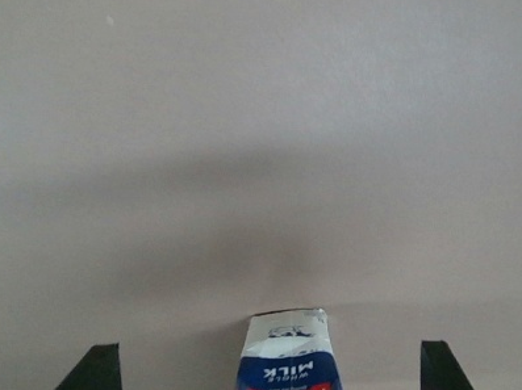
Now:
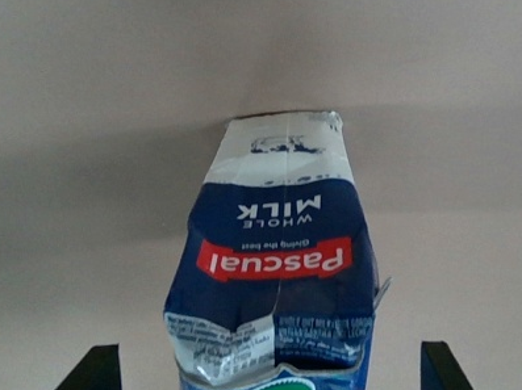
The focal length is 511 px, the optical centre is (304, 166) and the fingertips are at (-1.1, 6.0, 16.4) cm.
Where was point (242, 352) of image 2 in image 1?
out of view
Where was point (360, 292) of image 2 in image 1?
out of view
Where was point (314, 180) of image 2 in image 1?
[309, 353]
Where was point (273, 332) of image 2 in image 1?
out of view
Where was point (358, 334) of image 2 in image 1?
out of view
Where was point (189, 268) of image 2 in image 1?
out of view
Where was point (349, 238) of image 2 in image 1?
[329, 383]
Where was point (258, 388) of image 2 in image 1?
out of view
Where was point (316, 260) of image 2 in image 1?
out of view
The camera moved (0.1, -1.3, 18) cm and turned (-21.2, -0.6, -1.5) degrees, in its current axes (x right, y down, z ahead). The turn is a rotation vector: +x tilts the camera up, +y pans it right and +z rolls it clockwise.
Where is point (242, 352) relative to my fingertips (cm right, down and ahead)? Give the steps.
In image 1: out of view, so can't triangulate
Estimated depth ≈ 15.1 cm
Right of the camera = (x − centre x) × depth ÷ focal length = (242 − 304) × 15.1 ÷ 511 = -1.8 cm
Down from the camera = (y − centre y) × depth ÷ focal length = (352 − 166) × 15.1 ÷ 511 = 5.5 cm
From the fingertips = (right, down, depth) − fingertips = (-1.8, 5.5, 15.1) − (-1.1, 6.0, 16.4) = (-0.7, -0.5, -1.3) cm
Is that point where the fingertips would close? yes
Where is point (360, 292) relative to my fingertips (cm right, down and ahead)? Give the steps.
In image 1: out of view, so can't triangulate
Estimated depth ≈ 16.1 cm
Right of the camera = (x − centre x) × depth ÷ focal length = (360 − 304) × 16.1 ÷ 511 = 1.8 cm
Down from the camera = (y − centre y) × depth ÷ focal length = (292 − 166) × 16.1 ÷ 511 = 4.0 cm
From the fingertips = (right, down, depth) − fingertips = (1.8, 4.0, 16.1) − (-1.1, 6.0, 16.4) = (2.9, -2.0, -0.3) cm
Is that point where the fingertips would close? no
